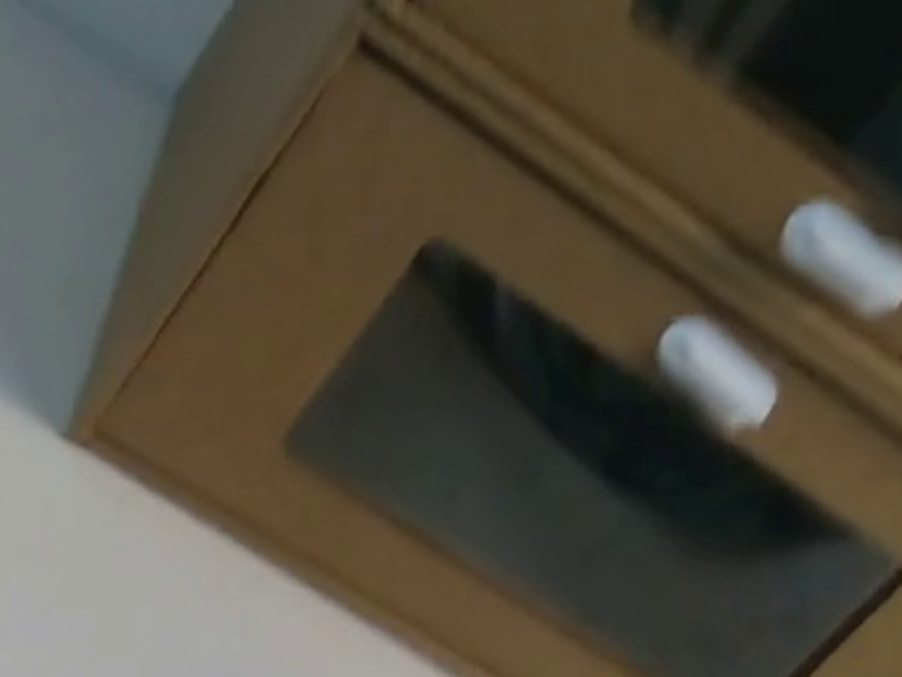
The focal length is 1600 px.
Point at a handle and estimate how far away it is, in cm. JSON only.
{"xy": [704, 360], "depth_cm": 40.3}
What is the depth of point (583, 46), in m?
0.38
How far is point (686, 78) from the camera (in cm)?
38.2
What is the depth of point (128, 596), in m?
0.37
